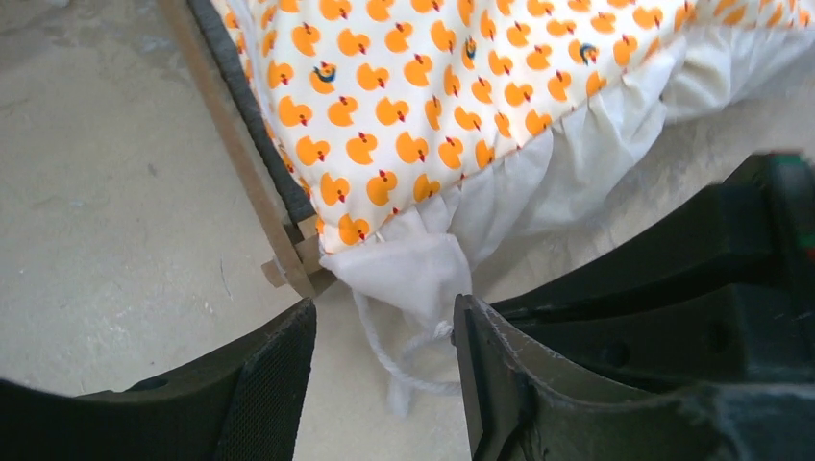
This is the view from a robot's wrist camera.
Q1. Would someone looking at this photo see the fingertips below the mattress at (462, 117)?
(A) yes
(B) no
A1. A

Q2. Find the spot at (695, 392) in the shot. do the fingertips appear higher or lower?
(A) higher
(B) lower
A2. A

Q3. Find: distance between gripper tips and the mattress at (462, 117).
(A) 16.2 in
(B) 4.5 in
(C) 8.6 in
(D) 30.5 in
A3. B

